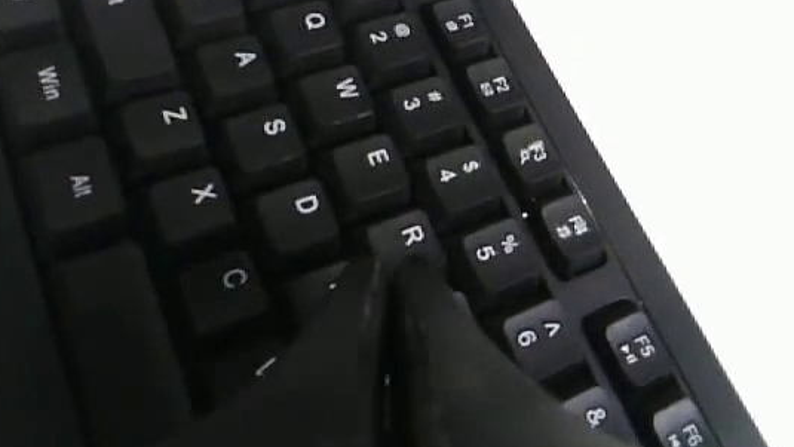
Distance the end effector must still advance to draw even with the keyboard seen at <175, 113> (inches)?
1.9 inches

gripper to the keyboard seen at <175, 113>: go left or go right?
left

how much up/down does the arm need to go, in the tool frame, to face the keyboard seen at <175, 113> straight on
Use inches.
1.0 inches up

